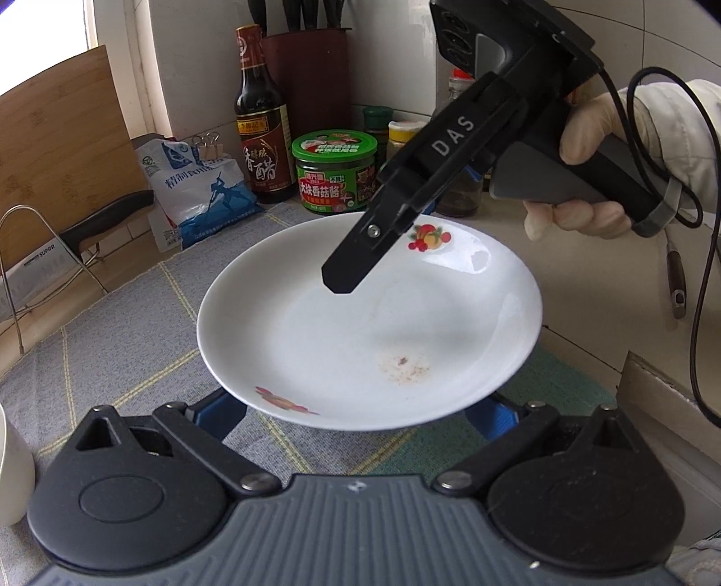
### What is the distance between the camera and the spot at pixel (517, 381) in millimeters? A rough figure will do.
208

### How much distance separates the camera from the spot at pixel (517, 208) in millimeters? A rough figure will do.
394

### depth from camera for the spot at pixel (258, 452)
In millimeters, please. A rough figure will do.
185

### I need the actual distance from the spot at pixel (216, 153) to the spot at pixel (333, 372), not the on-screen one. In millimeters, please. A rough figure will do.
358

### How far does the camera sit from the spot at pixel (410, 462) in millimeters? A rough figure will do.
177

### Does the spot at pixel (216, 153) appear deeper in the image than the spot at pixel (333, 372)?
yes

